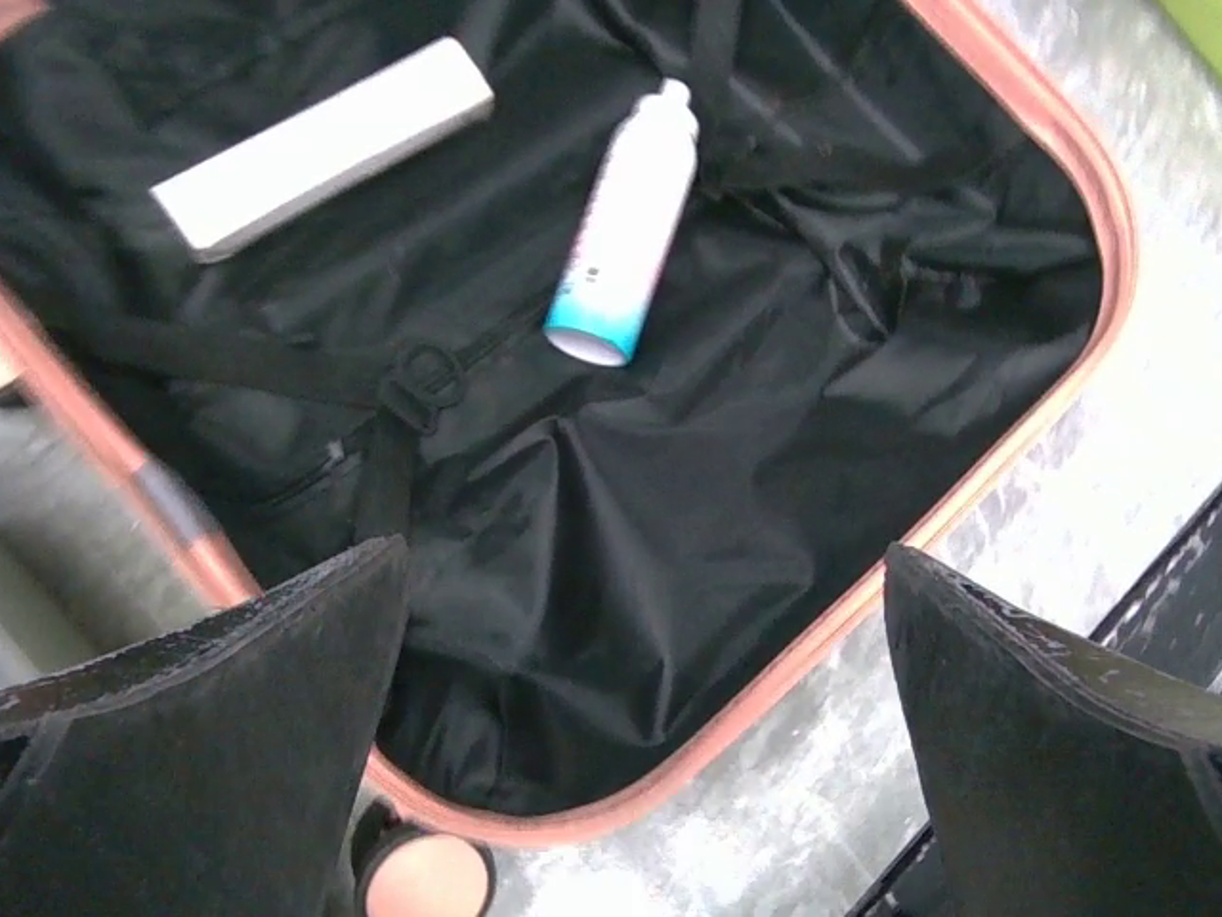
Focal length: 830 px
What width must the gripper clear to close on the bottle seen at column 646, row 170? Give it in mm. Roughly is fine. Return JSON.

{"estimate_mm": 45}

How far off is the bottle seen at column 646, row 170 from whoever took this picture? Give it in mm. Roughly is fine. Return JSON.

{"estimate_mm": 419}

